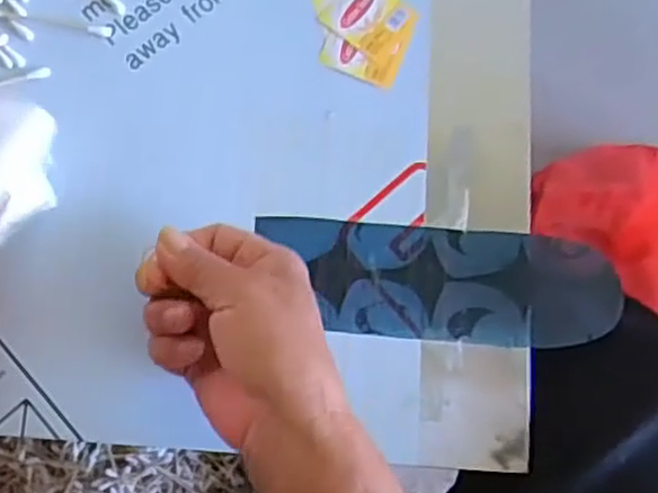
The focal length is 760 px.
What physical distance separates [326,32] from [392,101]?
0.054 metres

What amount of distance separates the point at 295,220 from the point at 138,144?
94 mm

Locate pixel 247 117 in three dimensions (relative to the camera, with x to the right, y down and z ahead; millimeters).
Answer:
(-45, -70, 419)

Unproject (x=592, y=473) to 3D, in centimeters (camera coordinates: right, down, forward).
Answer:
(12.5, 11.1, 39.9)

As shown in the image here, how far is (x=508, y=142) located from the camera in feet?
1.468

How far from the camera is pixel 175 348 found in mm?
342

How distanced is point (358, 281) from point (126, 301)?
0.404ft

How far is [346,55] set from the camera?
438 millimetres

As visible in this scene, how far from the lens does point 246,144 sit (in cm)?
41.6

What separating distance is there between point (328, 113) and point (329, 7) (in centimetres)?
6.2

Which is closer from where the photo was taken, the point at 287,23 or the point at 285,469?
the point at 285,469

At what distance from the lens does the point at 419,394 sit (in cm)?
40.9

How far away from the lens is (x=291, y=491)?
304 mm

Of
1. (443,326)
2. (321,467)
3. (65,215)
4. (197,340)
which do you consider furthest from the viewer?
(443,326)

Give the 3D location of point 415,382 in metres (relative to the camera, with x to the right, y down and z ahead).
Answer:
(0.043, 0.071, 0.410)

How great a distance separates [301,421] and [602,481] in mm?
174

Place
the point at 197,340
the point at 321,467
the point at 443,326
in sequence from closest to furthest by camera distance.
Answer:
1. the point at 321,467
2. the point at 197,340
3. the point at 443,326

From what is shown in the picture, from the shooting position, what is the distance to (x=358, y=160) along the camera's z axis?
0.429 meters

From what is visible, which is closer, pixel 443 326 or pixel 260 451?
pixel 260 451

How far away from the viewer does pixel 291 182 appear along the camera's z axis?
0.417 metres

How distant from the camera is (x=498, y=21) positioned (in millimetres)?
461

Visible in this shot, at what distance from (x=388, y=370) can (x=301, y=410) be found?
11.4cm

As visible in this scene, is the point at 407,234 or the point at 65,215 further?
the point at 407,234
